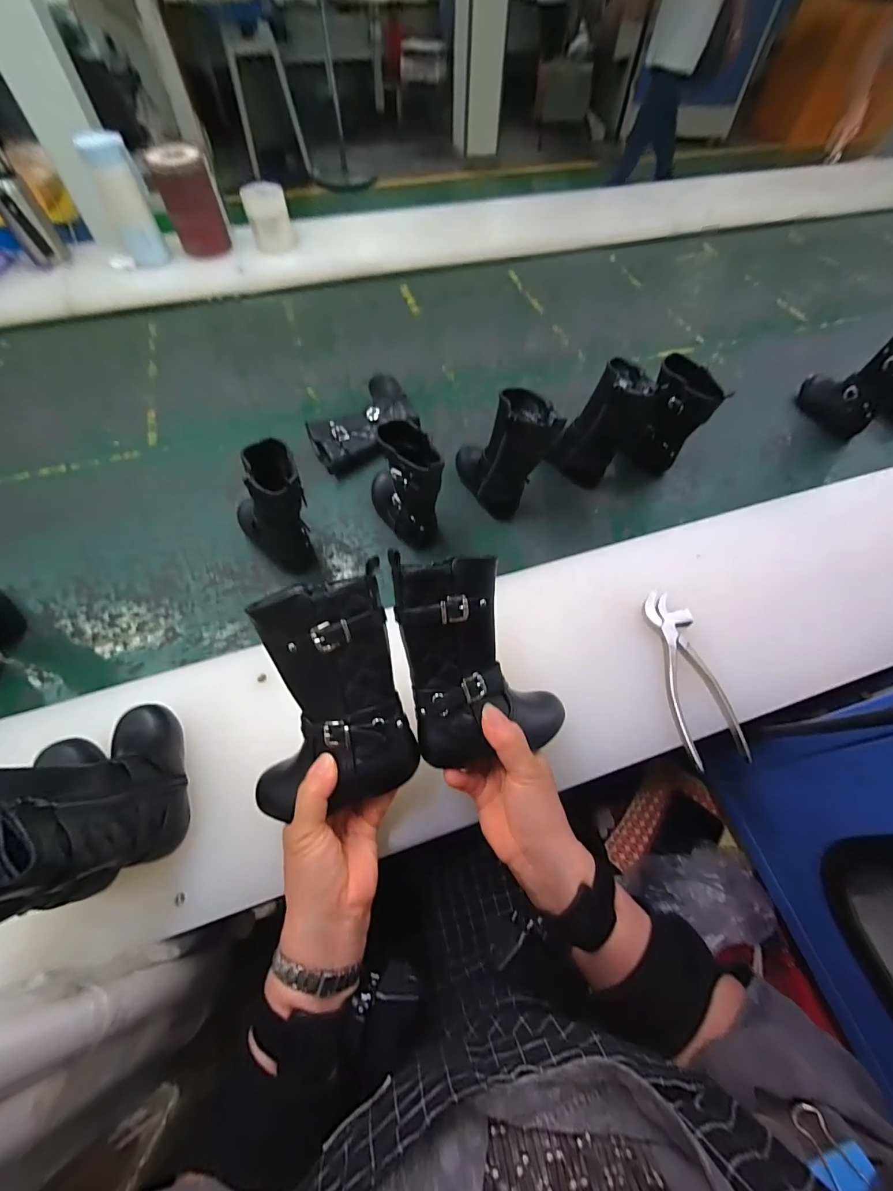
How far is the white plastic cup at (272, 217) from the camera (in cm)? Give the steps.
Edge pixels: (257, 181), (279, 254)
Real size ≈ 16.4 cm
Size in pixels = √((279 - 257)² + (254 - 181)²) = 76 px
Focal length ≈ 430 px
Distance = focal length · real size / size in pixels = 430 · 16.4 / 76 = 92.8 cm
